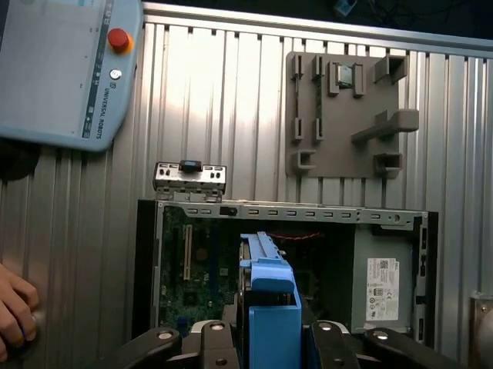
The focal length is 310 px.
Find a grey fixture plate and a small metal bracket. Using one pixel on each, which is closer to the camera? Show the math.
Grey fixture plate: at (342, 112), depth: about 53.4 cm
Small metal bracket: at (189, 174), depth: about 38.1 cm
Compare the depths: 38.1 < 53.4
Closer to the camera: small metal bracket
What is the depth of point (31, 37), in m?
0.461
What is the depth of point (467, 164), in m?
0.566
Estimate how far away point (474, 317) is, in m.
0.555
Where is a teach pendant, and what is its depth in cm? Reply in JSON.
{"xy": [62, 69], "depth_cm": 46.3}
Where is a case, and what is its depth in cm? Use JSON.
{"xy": [147, 261], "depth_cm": 33.2}
